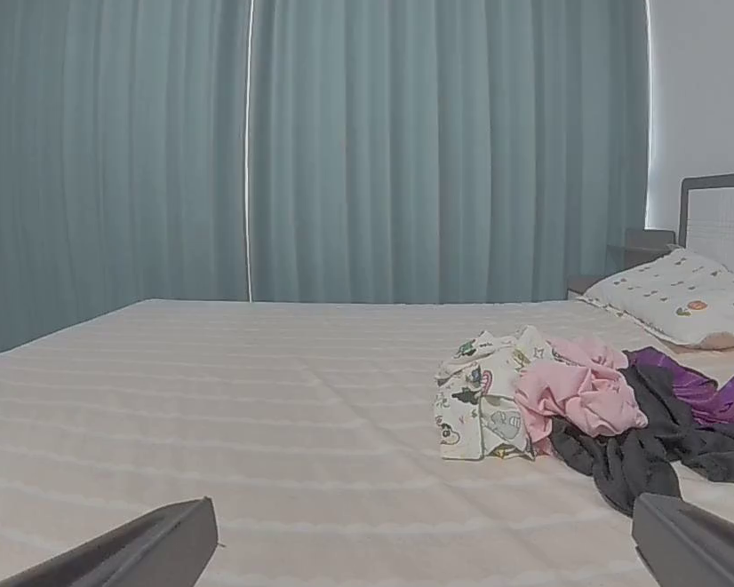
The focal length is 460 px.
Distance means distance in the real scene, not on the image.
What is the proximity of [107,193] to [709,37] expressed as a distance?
2.48m

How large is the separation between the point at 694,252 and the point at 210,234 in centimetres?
187.1

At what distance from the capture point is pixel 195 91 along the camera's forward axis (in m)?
1.80

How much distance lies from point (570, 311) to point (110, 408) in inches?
49.27

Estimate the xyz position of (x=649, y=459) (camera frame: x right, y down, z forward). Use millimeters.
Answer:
(330, 201, 469)

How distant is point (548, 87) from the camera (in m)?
1.71

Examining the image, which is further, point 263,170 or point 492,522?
point 263,170

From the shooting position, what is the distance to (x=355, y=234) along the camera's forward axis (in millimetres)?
1866

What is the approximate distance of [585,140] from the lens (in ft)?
5.72

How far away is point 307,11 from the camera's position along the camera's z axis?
170.7 cm

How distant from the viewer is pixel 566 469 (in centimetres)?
49.8

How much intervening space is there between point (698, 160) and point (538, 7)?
0.91 meters

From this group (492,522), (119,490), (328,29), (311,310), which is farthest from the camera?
(328,29)

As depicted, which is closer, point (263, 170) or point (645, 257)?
point (645, 257)

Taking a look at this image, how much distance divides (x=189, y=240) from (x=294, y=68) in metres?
0.83

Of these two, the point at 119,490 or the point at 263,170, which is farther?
the point at 263,170

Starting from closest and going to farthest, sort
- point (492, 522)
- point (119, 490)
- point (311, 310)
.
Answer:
point (492, 522)
point (119, 490)
point (311, 310)

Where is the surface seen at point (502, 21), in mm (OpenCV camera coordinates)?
(536, -1119, 1664)

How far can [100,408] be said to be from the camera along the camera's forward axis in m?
0.68

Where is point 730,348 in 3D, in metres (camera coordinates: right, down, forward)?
(0.842, 0.135, 0.877)

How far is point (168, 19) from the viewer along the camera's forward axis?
1.75 m

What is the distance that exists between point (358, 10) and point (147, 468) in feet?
5.94

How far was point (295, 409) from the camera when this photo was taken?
70.3 centimetres
